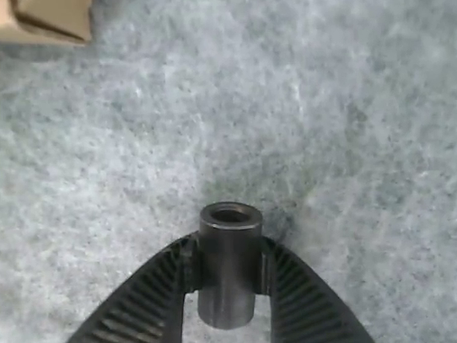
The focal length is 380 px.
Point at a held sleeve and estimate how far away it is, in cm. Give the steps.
Position in the image: (228, 260)
Opposite edges: (231, 202), (232, 328)
Size in pixels = √((232 − 231)² + (328 − 202)²) = 126 px
True size ≈ 3.9 cm
Distance from the camera = focal length × true size ÷ size in pixels = 380 × 3.9 ÷ 126 = 11.8 cm
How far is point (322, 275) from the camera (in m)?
0.13
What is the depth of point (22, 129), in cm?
11.7
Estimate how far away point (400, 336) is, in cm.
13.7
